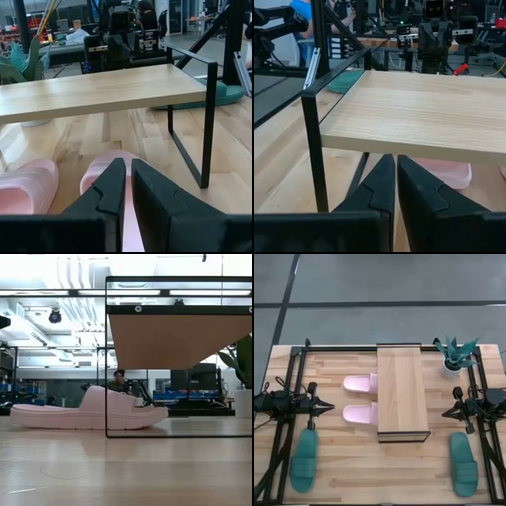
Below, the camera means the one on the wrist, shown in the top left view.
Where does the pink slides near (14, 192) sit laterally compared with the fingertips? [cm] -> Left by 15.7 centimetres.
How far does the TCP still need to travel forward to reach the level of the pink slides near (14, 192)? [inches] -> About 8.0 inches.
